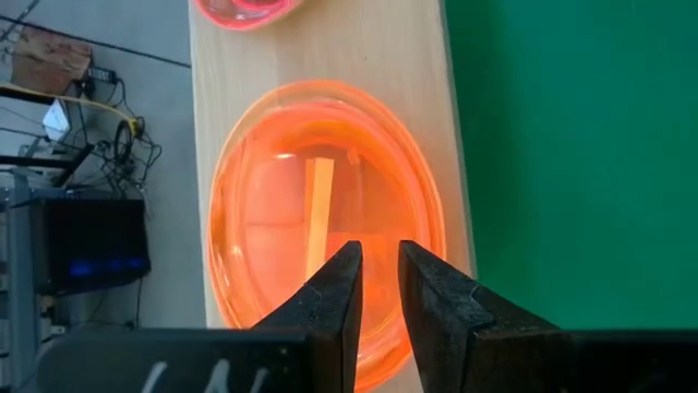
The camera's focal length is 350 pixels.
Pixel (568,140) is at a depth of 264 mm.
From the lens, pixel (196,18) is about 254 mm away.
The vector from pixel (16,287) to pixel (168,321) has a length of 761 mm.
